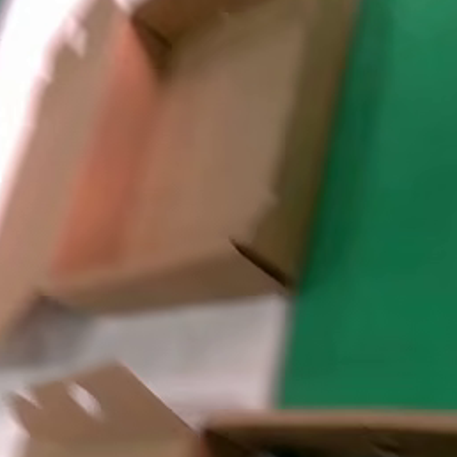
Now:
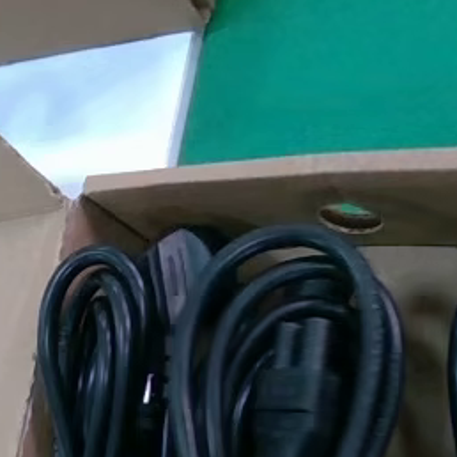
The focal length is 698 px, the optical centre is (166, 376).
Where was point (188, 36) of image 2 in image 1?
[277, 301]
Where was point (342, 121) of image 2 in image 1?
[396, 366]
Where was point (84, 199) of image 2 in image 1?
[205, 432]
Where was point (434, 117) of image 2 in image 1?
out of view
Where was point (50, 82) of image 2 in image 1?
[184, 327]
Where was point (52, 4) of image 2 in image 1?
[183, 281]
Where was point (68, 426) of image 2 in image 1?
out of view
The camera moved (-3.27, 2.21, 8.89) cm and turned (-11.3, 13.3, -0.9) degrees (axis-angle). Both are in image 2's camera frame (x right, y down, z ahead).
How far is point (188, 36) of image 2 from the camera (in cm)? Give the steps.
Match in image 1: (277, 301)
Lens distortion: small
Corrected for the turn = (277, 301) rotated by (11.3, -13.3, 0.9) degrees = (117, 158)
Parallax in y = 158 - 36 = 122 px
Pixels from centre = 158 - 376 = -218 px
Depth = (focal length * move down - pixels from centre * move ahead) / parallax = (698 * 2.21 - (-218) * 8.89) / 122 = (1542.58 - (-1938.02)) / 122 = 3480.6 / 122 = 28.5 cm
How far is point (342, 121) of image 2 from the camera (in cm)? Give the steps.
Match in image 1: (396, 366)
Lens distortion: small
Corrected for the turn = (396, 366) rotated by (11.3, -13.3, 0.9) degrees = (230, 232)
Parallax in x = 230 - 342 = -112 px
Pixels from centre = 230 - 166 = 64 px
Depth = (focal length * move right - pixels from centre * move ahead) / parallax = (698 * (-3.27) - 64 * 8.89) / (-112) = (-2282.46 - 568.96) / (-112) = -2851.42 / (-112) = 25.5 cm
